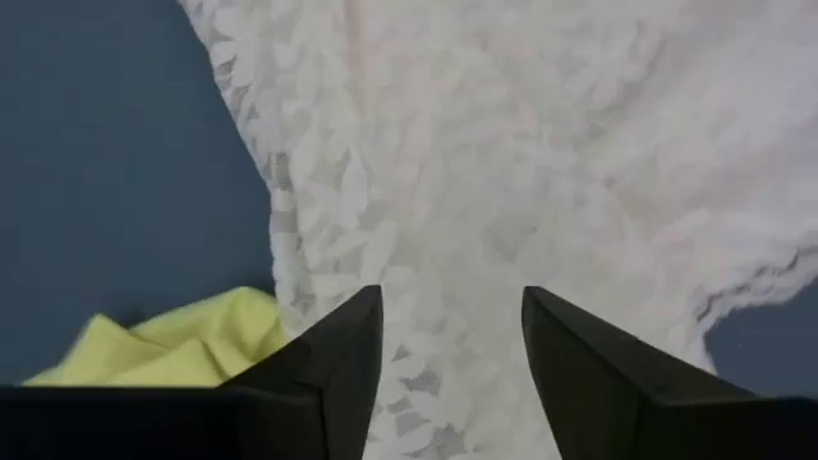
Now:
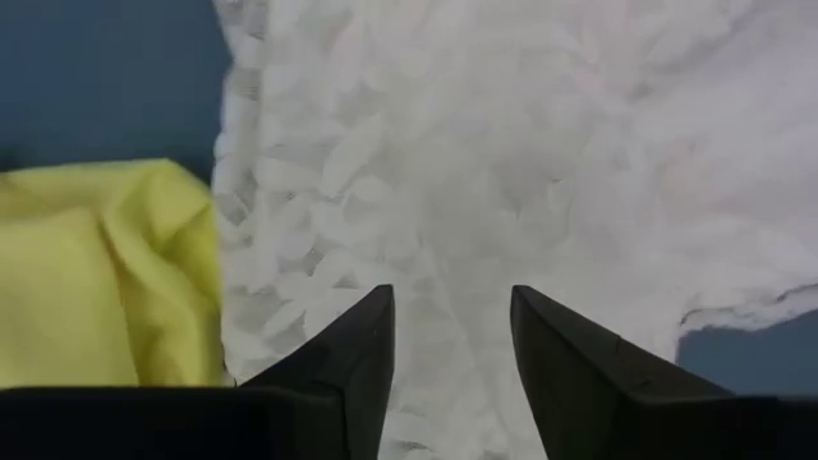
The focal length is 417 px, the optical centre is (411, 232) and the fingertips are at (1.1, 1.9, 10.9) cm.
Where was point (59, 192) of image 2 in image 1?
[172, 331]
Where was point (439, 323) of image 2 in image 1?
[479, 364]
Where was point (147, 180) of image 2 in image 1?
[234, 305]
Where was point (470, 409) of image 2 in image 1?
[529, 438]
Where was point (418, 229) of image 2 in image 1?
[442, 295]
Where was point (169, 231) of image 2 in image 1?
[256, 342]
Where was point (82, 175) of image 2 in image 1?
[188, 313]
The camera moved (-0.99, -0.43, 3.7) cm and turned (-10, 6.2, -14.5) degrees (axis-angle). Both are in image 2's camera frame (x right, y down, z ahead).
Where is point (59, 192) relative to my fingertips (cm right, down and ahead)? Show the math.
Same point in image 1: (172, 331)
Lens distortion: small
Without the rotation = (172, 331) rotated by (10, -6.2, 14.5) degrees = (103, 190)
Disparity in x = 103 − 59 = 44 px
Pixels from centre = 103 − 411 = -308 px
Depth = (focal length × move right − pixels from centre × move ahead) / disparity = (417 × (-0.99) − (-308) × 3.7) / 44 = (-412.83 − (-1139.6)) / 44 = 726.77 / 44 = 16.5 cm
Right of the camera ≈ -14.1 cm
Down from the camera ≈ -1.6 cm
Offset = (right, down, depth) − fingertips = (-14.1, -1.6, 16.5) − (1.1, 1.9, 10.9) = (-15.2, -3.5, 5.6) cm
Between the fingers? no
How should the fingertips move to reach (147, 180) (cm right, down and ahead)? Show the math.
Same point in image 1: (234, 305)
Lens distortion: small
Without the rotation = (234, 305) rotated by (10, -6.2, 14.5) degrees = (175, 180)
Disparity in x = 175 − 147 = 28 px
Pixels from centre = 175 − 411 = -236 px
Depth = (focal length × move right − pixels from centre × move ahead) / disparity = (417 × (-0.99) − (-236) × 3.7) / 28 = (-412.83 − (-873.2)) / 28 = 460.37 / 28 = 16.4 cm
Right of the camera = (x − centre x) × depth / focal length = (147 − 411) × 16.4 / 417 = -10.4 cm
Down from the camera = (y − centre y) × depth / focal length = (180 − 232) × 16.4 / 417 = -2.0 cm
Offset = (right, down, depth) − fingertips = (-10.4, -2.0, 16.4) − (1.1, 1.9, 10.9) = (-11.5, -3.9, 5.5) cm
Between the fingers? no
